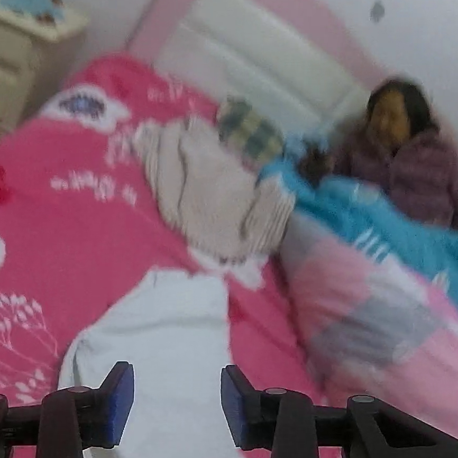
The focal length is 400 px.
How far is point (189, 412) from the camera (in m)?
0.53
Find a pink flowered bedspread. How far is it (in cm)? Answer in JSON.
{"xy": [28, 229], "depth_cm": 58.5}
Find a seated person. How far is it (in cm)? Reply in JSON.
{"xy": [420, 166], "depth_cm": 98.6}
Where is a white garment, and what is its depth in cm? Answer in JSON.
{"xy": [171, 324], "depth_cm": 59.5}
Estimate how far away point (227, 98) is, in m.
1.26
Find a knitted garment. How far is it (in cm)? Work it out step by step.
Position in the image: (213, 198)
Edge pixels: (134, 134), (278, 247)
Span in the image = √((278 - 134)² + (247 - 134)²) = 183 px
Physical span ≈ 42.1 cm
Distance = focal length · physical span / span in the image = 400 · 42.1 / 183 = 92.0 cm
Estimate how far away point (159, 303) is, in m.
0.60
